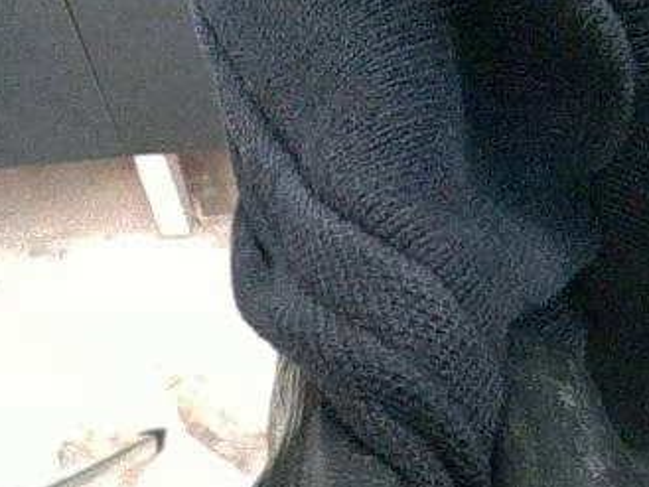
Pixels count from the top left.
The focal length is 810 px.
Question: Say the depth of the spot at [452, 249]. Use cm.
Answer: The spot at [452, 249] sits about 7 cm away.

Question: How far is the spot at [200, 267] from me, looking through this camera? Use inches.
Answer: Looks like 39 in.

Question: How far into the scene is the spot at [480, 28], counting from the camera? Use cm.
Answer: Close to 7 cm.

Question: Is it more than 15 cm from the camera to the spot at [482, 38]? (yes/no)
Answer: no

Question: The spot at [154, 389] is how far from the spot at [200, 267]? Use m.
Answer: roughly 0.17 m

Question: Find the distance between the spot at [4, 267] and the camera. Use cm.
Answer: It's 102 cm away.

